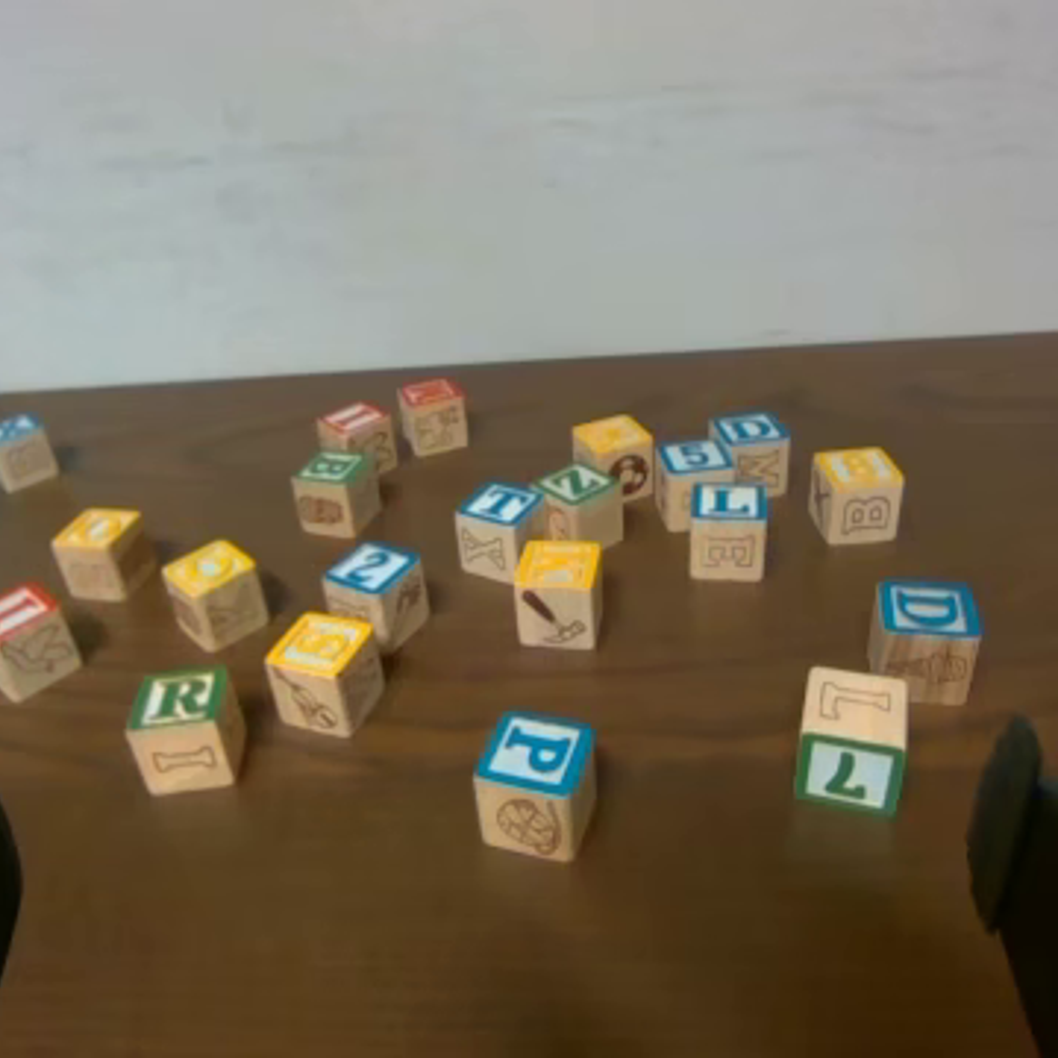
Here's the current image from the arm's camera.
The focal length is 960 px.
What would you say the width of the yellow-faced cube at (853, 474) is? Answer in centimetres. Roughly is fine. 4
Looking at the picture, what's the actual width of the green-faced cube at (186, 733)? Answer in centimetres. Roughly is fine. 4
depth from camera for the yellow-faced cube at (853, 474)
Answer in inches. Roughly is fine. 16
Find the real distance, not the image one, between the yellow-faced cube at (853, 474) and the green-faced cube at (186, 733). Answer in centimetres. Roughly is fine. 28
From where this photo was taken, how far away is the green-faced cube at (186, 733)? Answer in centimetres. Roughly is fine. 32
